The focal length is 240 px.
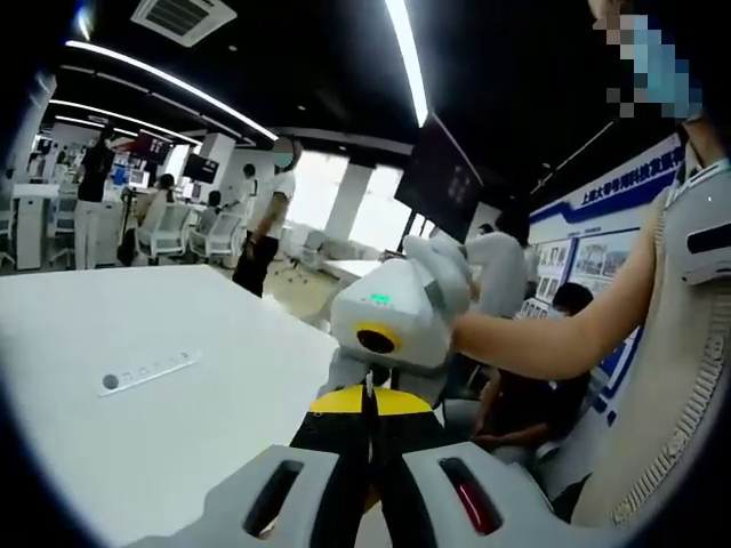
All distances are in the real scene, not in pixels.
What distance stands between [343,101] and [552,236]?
3499 mm

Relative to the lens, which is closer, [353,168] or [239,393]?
[239,393]

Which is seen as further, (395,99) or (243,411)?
(395,99)

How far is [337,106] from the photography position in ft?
10.165

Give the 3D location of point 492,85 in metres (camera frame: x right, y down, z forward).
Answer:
(1.174, -1.808, 1.547)

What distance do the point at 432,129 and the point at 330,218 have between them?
180.12 inches

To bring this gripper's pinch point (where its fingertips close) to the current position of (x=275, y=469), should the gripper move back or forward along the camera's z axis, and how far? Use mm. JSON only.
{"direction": "back", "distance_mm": 79}

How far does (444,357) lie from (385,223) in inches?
195.86

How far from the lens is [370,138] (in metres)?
3.953

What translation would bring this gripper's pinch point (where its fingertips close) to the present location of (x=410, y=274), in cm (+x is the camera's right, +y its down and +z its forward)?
(2.6, -5.0, 1.5)

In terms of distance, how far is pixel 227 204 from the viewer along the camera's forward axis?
2.898 meters

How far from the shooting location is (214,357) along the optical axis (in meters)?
0.466

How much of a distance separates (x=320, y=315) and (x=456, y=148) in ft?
8.583

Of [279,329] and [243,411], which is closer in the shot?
[243,411]

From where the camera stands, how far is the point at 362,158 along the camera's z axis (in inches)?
193.55

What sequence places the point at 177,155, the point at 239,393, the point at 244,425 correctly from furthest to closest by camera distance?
the point at 177,155
the point at 239,393
the point at 244,425

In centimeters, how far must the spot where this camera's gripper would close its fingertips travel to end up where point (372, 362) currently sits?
4.0

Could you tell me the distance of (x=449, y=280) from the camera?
0.129m

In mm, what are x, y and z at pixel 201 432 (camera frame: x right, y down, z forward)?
(-283, 266, 265)

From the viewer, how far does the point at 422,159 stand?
0.734 metres

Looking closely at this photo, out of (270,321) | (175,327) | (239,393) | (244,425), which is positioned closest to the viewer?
(244,425)

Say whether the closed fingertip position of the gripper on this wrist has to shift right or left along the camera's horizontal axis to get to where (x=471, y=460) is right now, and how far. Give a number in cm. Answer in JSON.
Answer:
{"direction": "right", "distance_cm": 3.0}

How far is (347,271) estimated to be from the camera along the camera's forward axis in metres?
2.258

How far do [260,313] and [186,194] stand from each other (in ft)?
10.555

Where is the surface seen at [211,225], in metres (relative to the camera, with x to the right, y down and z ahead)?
(-1.975, -0.608, 2.509)

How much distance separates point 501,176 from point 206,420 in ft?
14.318

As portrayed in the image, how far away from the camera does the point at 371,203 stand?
4998mm
